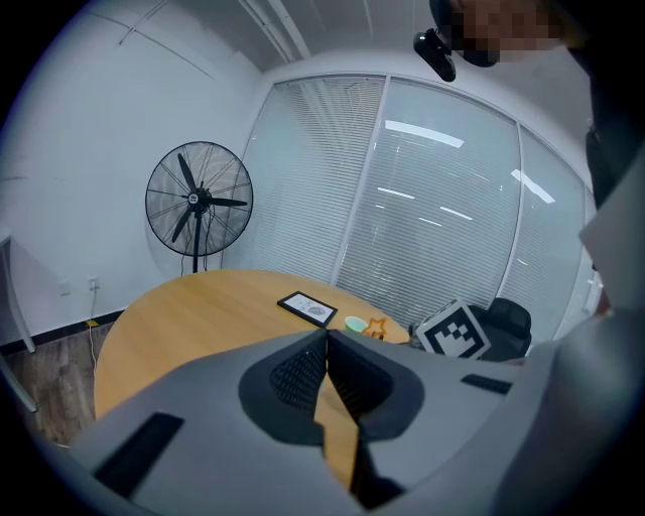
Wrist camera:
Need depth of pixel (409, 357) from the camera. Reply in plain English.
From where the picture was taken, pixel (409, 357) is about 6.2 centimetres away.
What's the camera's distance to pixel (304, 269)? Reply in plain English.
The camera sees pixel (304, 269) at a depth of 103.6 centimetres.
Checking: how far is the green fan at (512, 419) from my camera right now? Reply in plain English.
I can't answer that: there isn't a green fan in the photo.
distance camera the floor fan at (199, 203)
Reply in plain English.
Measured from the camera, the floor fan at (199, 203) is 79.5 centimetres away.
